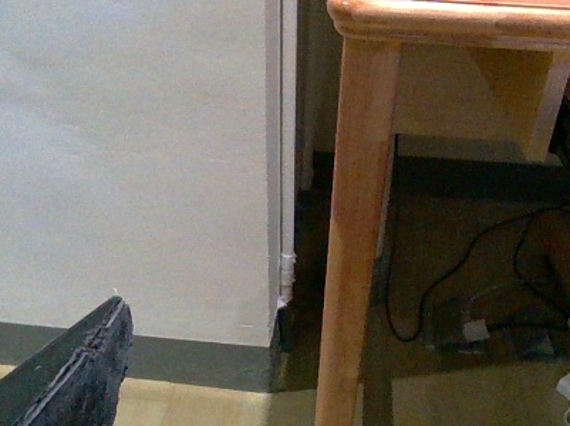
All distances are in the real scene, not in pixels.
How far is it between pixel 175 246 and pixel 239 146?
197mm

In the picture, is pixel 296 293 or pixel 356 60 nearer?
pixel 356 60

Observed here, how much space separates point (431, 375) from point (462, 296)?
0.251m

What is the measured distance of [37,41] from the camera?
2.296ft

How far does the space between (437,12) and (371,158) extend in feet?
0.372

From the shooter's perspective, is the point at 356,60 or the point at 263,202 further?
the point at 263,202

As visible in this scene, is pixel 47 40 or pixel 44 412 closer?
pixel 44 412

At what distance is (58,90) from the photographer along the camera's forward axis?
2.405ft

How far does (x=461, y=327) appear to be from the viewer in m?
1.127

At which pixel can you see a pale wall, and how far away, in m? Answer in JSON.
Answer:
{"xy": [63, 68], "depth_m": 0.716}

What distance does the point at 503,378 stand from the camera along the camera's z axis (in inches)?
40.94

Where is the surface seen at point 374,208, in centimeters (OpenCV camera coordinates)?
(6.8, -0.4, 42.9)

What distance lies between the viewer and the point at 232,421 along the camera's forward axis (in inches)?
38.00

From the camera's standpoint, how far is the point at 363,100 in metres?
0.381

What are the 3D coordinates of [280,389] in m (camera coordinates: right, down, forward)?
(-0.007, 0.315, 1.017)

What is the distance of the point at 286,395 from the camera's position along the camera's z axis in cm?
100.7

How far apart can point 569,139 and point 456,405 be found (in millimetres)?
748

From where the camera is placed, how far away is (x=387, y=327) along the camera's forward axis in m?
1.153
